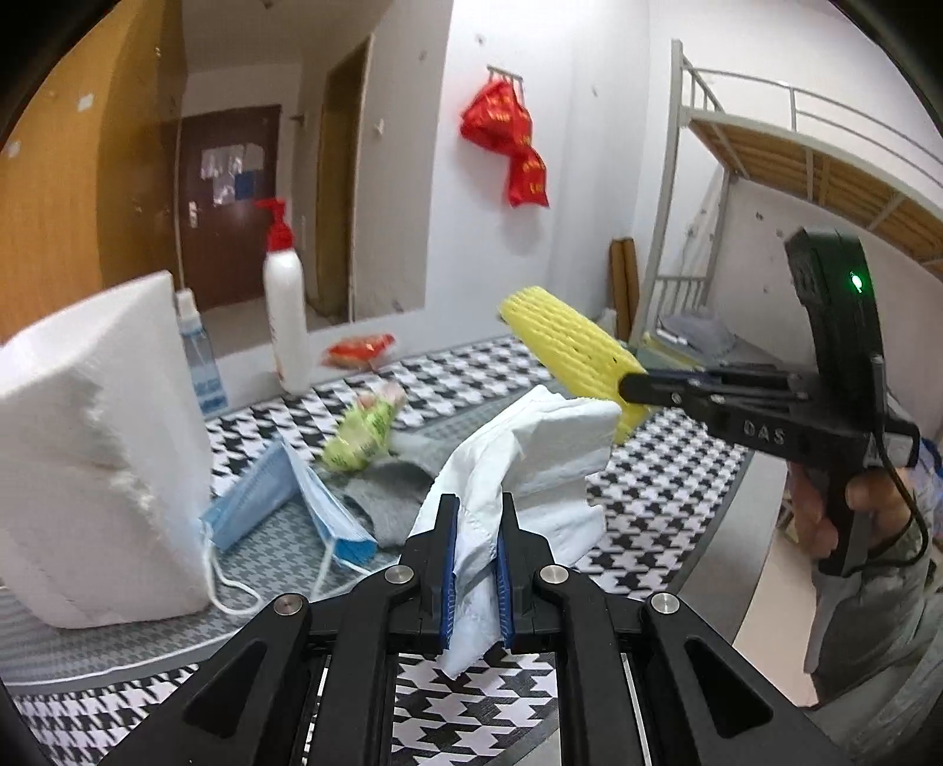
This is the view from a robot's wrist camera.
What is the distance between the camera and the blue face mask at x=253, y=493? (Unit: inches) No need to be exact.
It's 8 inches away.
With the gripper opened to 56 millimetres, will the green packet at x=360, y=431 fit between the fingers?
Yes
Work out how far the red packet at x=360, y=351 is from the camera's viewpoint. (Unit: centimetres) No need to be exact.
Close to 40 centimetres.
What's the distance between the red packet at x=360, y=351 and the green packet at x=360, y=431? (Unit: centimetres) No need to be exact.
About 18 centimetres, straight-line.
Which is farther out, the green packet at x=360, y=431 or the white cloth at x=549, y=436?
the green packet
